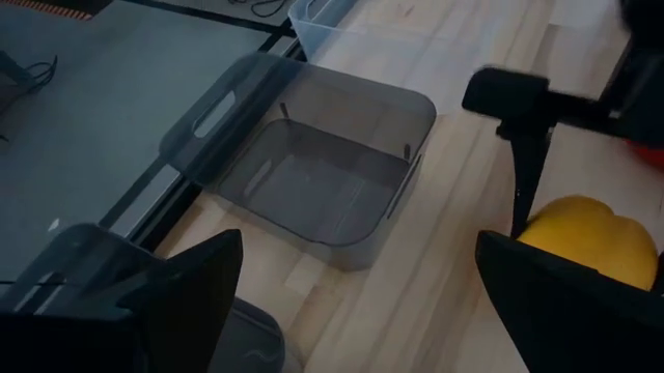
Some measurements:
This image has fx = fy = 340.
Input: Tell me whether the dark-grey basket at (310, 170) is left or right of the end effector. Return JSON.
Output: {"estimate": "left"}
